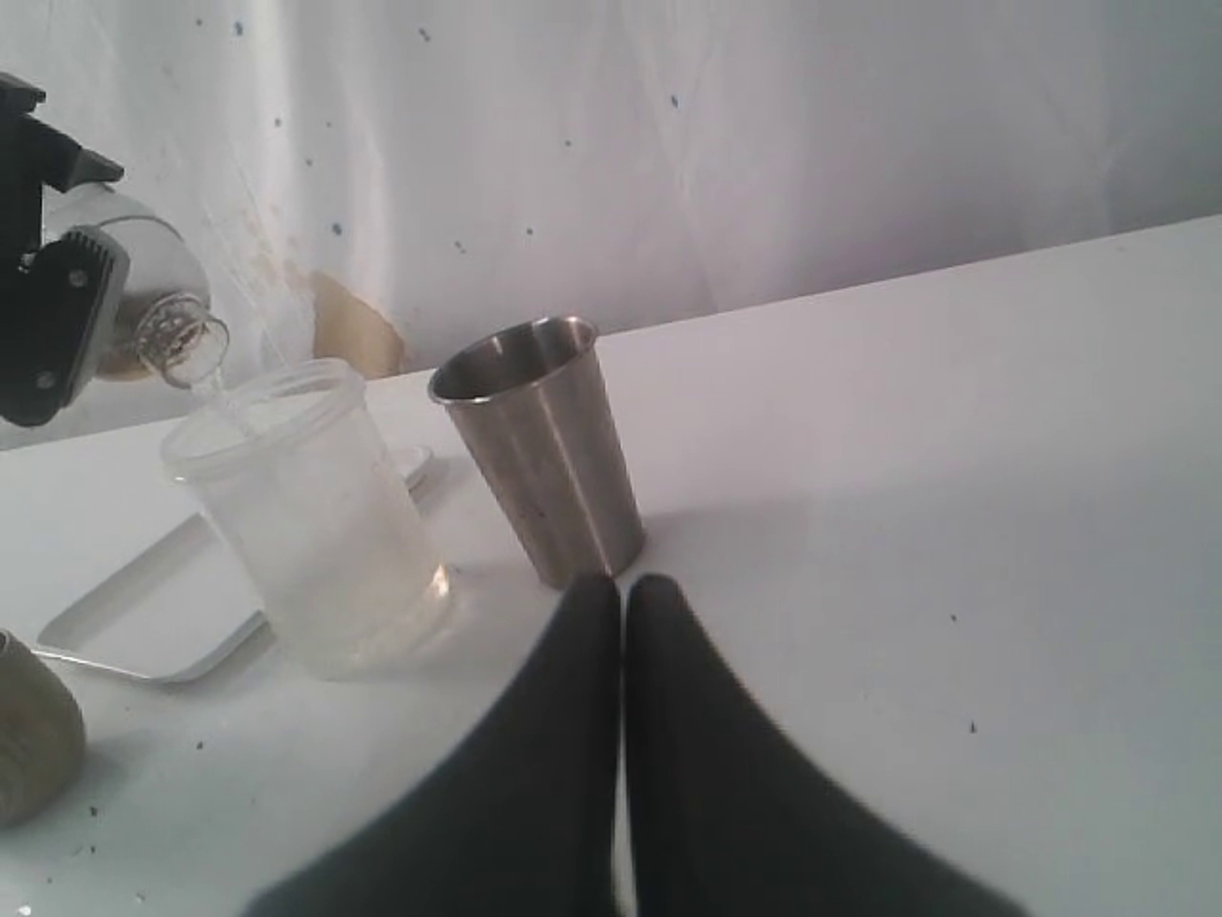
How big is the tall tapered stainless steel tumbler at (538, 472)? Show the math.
Physical span ≈ 13.6 cm
Edge pixels: (504, 330), (566, 584)
Apparent span = √((566 - 504)² + (584 - 330)²) = 261 px
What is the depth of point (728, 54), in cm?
71.6
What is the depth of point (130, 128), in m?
0.886
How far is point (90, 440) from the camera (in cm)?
102.7
